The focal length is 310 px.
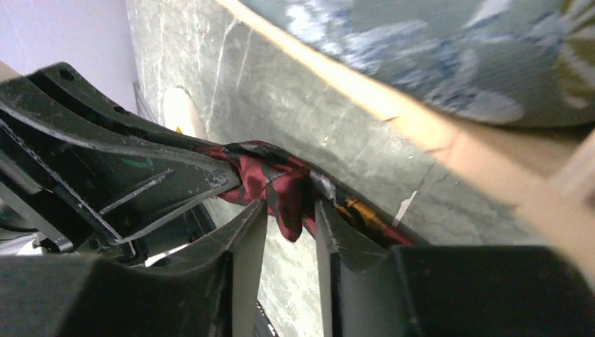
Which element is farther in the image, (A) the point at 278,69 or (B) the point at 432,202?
(A) the point at 278,69

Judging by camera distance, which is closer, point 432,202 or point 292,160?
point 432,202

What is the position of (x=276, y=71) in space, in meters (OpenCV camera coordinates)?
(-0.014, -0.051, 0.164)

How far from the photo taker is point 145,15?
0.36m

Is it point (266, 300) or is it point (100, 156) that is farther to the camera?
point (266, 300)

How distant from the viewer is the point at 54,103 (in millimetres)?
156

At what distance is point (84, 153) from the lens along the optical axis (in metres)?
0.17

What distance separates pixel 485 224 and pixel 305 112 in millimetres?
92

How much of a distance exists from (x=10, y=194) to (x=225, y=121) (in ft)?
0.44

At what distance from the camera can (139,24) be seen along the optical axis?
15.97 inches

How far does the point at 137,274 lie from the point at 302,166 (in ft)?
0.38

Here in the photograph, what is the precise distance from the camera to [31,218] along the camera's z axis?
0.16 metres

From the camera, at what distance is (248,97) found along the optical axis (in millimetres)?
198

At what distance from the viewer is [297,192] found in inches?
5.73

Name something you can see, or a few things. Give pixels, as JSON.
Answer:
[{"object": "tie", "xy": [270, 175]}]

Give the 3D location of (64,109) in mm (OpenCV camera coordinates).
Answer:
(-125, -30, 158)

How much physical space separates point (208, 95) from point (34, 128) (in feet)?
0.42

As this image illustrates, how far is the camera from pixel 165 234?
1.187 ft
